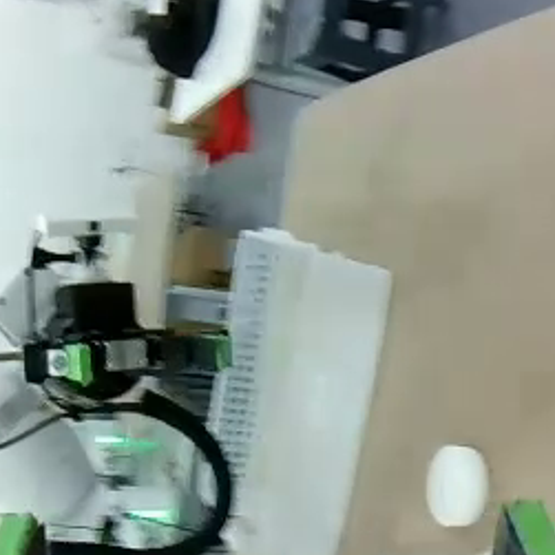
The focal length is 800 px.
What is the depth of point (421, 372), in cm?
59.1
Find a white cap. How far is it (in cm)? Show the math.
Location: (461, 467)
Edge pixels: (457, 445), (457, 525)
Apparent span = 525 − 445 = 80 px
Real span ≈ 5.3 cm
Distance from the camera = focal length × real span / apparent span = 800 × 5.3 / 80 = 53.0 cm
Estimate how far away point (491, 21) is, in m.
1.986
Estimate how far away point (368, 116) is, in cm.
73.5
